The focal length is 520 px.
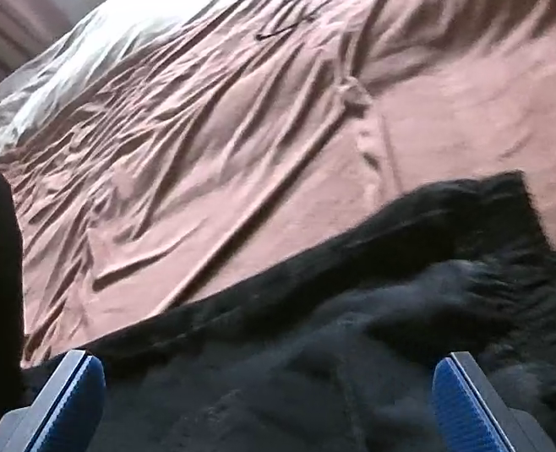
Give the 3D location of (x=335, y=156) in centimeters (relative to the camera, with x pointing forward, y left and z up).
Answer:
(44.8, -5.0, 5.9)

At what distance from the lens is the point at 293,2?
73.5 centimetres

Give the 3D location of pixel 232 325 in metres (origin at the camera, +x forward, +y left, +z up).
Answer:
(0.339, 0.029, -0.065)

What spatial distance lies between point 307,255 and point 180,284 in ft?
0.529

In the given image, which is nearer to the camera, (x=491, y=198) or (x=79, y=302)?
(x=491, y=198)

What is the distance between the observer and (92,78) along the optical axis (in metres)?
1.056

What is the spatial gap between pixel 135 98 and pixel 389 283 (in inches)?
28.22

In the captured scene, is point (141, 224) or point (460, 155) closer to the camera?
point (460, 155)

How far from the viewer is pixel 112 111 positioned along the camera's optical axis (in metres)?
0.919

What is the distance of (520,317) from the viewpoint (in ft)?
0.757

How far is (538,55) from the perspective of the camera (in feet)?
1.210

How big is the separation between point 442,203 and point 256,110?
1.071ft

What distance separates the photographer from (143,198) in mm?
619

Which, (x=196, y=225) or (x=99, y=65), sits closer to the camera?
(x=196, y=225)

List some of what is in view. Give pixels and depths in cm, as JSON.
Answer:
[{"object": "bed", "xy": [275, 108], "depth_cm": 55.1}]

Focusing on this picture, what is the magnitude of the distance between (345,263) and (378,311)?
45 mm

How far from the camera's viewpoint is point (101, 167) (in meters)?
0.753

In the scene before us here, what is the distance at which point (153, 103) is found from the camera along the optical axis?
796 mm
